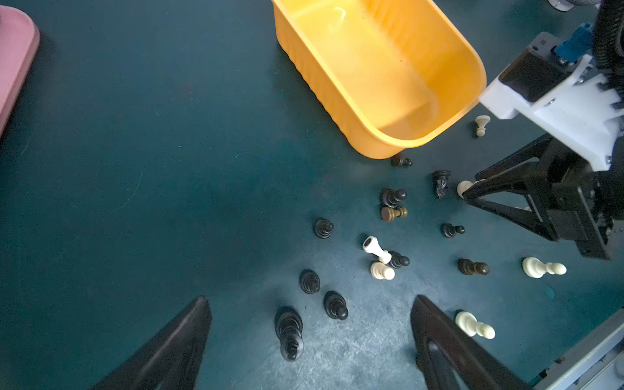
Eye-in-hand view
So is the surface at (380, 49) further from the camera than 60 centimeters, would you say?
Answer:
no
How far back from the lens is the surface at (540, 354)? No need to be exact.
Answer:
roughly 23 centimeters
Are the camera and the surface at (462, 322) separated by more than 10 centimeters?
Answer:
yes
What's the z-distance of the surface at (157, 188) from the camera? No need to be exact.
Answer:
roughly 22 centimeters
